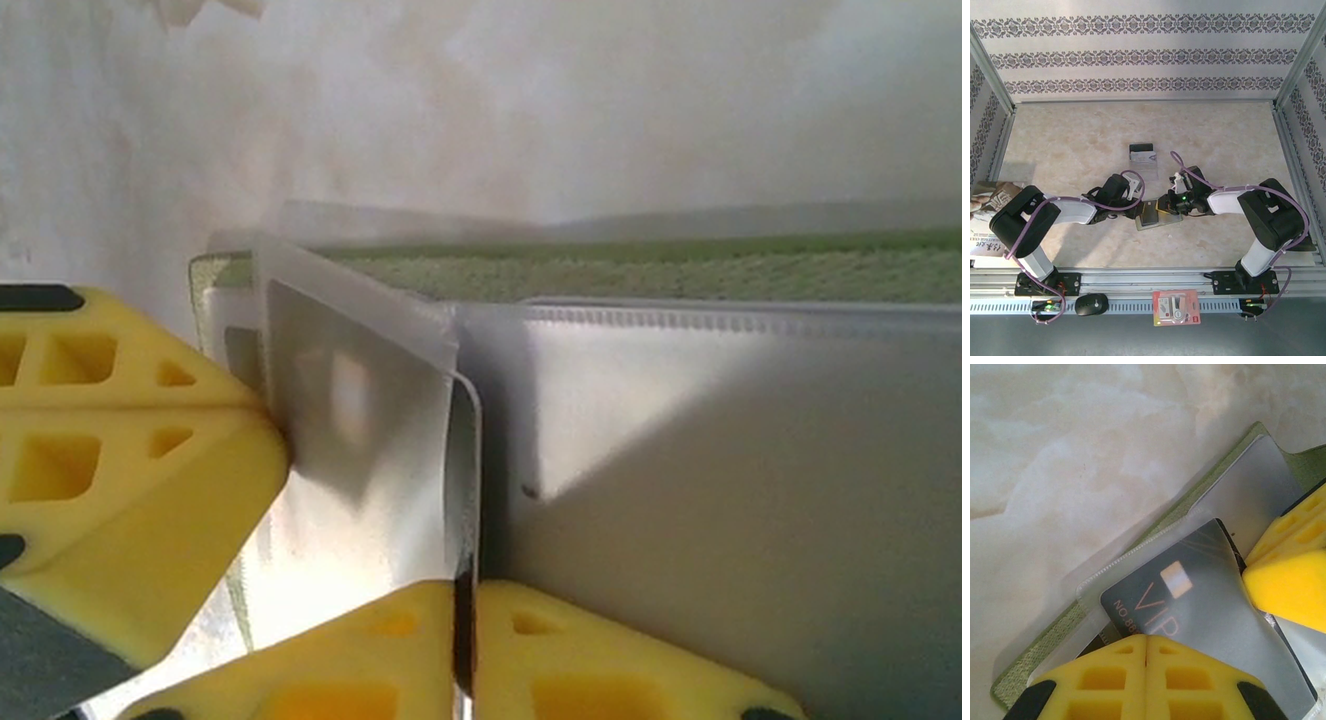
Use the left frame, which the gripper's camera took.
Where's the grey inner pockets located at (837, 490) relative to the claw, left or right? Hmm, right.
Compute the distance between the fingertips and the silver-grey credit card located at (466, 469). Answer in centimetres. 1.7 centimeters away.
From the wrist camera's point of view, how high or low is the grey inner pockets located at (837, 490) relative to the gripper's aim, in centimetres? Estimate: 3.1 centimeters up.
